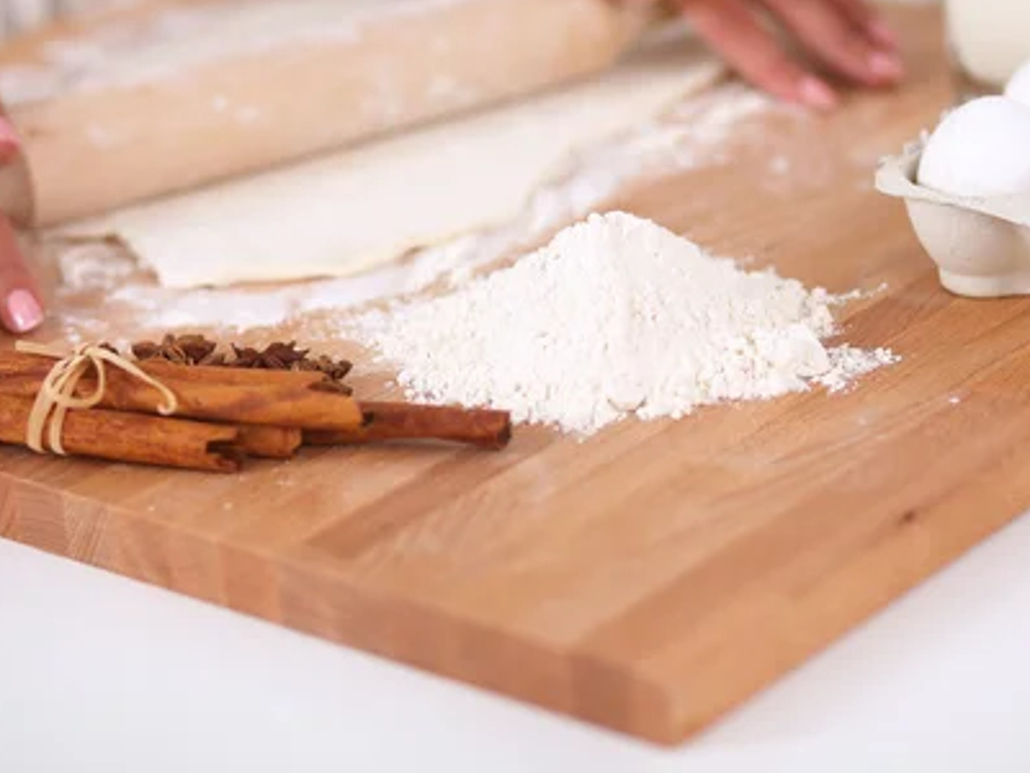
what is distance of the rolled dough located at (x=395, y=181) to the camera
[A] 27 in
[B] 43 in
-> B
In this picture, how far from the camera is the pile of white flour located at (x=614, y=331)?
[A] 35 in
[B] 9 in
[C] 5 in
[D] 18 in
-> A
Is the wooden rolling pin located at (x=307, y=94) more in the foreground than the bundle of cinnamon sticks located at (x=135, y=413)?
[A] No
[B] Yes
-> A
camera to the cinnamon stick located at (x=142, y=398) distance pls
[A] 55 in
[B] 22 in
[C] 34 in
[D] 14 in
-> C
